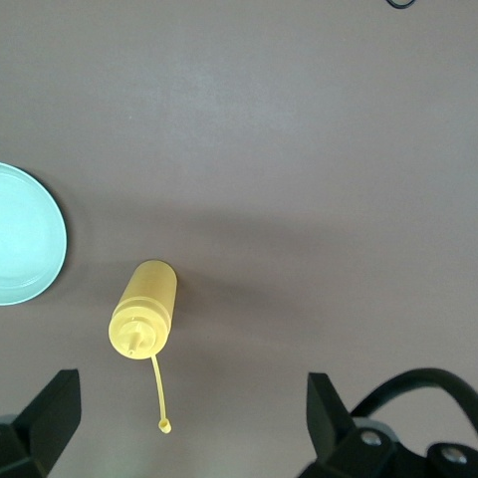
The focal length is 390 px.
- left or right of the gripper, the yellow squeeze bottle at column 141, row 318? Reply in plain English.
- I'd say left.
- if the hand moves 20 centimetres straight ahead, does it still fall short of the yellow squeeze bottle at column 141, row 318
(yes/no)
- Yes.
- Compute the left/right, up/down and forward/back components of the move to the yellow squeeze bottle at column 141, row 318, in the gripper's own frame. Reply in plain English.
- Move the gripper 7.3 centimetres left, 5.1 centimetres down and 24.2 centimetres forward.
